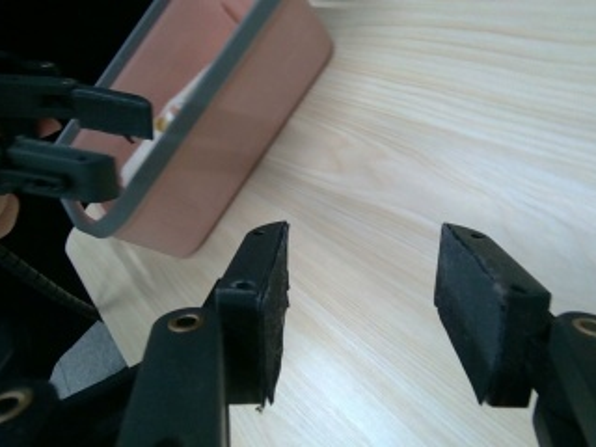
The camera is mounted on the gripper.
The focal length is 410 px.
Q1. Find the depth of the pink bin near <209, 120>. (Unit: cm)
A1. 31.0

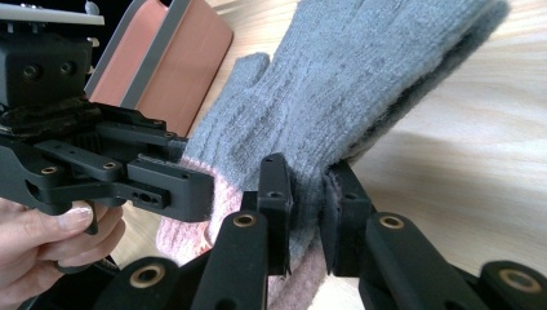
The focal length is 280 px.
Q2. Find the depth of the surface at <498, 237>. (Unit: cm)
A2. 13.6

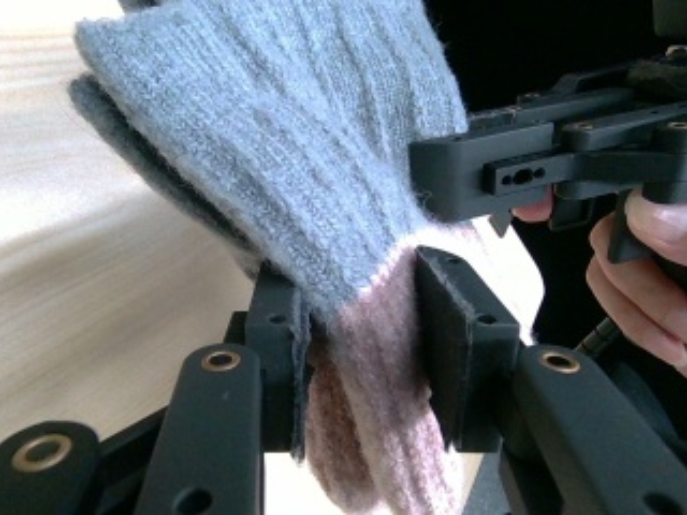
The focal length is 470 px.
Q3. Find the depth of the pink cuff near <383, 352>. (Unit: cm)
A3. 9.0

